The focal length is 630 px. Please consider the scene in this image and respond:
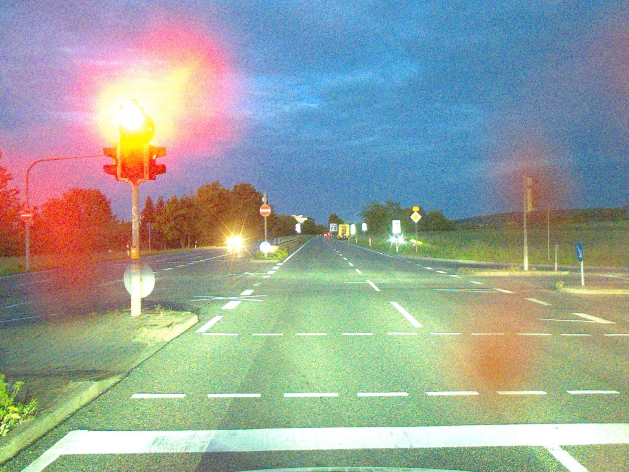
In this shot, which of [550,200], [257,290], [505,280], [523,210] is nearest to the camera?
[257,290]

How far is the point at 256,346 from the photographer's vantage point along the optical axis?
8.69 meters

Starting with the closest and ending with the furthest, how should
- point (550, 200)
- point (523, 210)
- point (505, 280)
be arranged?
point (505, 280) < point (523, 210) < point (550, 200)

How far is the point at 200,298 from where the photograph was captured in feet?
50.1

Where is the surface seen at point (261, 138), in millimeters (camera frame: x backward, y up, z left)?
(-34717, 5096, 2911)

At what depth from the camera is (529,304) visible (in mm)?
14367

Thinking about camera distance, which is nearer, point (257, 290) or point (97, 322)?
point (97, 322)

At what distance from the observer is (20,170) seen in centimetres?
3483

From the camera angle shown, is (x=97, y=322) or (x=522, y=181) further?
(x=522, y=181)

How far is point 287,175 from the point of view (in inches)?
1381

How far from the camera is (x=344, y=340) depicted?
9.23m

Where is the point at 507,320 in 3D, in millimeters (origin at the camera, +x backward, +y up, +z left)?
(-11456, -1459, -3511)

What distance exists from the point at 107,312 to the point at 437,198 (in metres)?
35.6

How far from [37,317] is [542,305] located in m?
10.6

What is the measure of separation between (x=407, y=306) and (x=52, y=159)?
2736 centimetres

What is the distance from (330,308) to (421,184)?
33.7 metres

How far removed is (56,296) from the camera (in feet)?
55.6

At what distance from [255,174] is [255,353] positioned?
2723 cm

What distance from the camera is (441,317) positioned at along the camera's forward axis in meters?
11.9

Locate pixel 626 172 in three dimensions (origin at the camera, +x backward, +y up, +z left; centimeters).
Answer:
(-1794, 173, -891)

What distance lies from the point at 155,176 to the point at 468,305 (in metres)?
7.26

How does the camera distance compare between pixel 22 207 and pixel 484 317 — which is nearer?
pixel 484 317

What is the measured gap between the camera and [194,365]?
7.47 m
